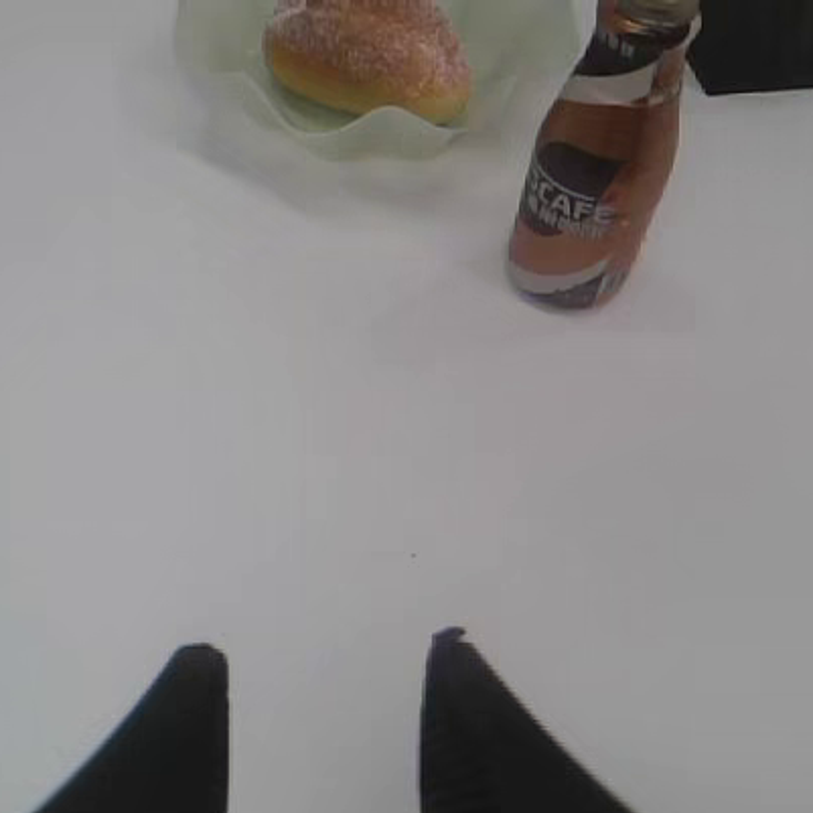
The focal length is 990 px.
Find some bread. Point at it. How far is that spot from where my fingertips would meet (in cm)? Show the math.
Where the fingertips would meet: at (325, 716), depth ≈ 12.0 cm
Bread: at (353, 55), depth ≈ 48.6 cm
Ahead = object depth - fingertip depth = 48.6 - 12.0 = 36.6 cm
Right of the fingertips ≈ 2.0 cm
Down from the fingertips ≈ -22.5 cm
Distance = √(ahead² + right² + down²) = √(36.6² + 2.0² + (-22.5)²) = 43.0 cm
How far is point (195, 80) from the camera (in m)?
0.517
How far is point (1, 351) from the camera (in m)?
0.438
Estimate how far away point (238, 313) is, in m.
0.454
